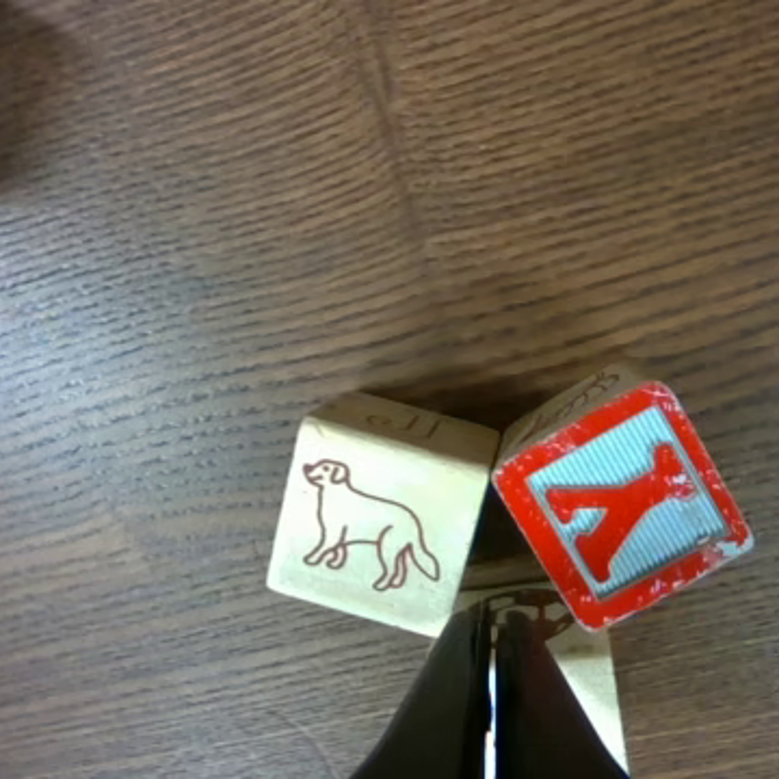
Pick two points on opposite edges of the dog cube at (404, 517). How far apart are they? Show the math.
Real size ≈ 3.0 cm
Opposite edges: (287, 486), (475, 536)
Size in the image = √((475 - 287)² + (536 - 486)²) = 195 px
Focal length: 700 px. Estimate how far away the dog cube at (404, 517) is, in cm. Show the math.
Distance from the camera = focal length × real size / size in the image = 700 × 3.0 / 195 = 10.8 cm
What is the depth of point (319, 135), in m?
0.129
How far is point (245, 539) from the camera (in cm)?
14.2
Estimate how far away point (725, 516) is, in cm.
10.3
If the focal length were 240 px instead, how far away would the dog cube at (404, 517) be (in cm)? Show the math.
Distance from the camera = focal length × real size / size in the image = 240 × 3.0 / 195 = 3.7 cm
